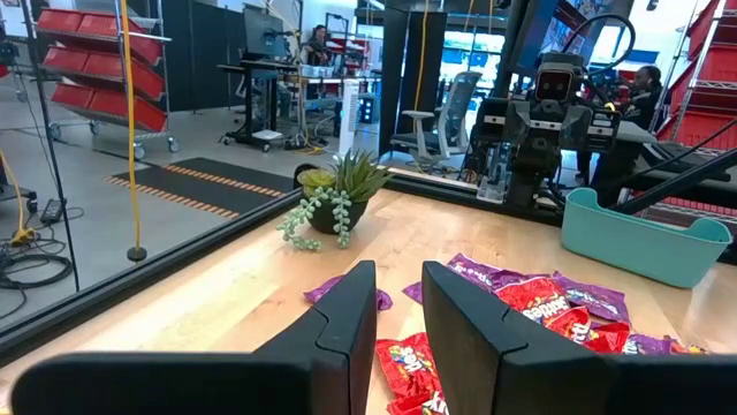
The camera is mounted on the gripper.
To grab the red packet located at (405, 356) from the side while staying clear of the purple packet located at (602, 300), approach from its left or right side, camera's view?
left

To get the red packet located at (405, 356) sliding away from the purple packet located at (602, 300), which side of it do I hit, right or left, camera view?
right

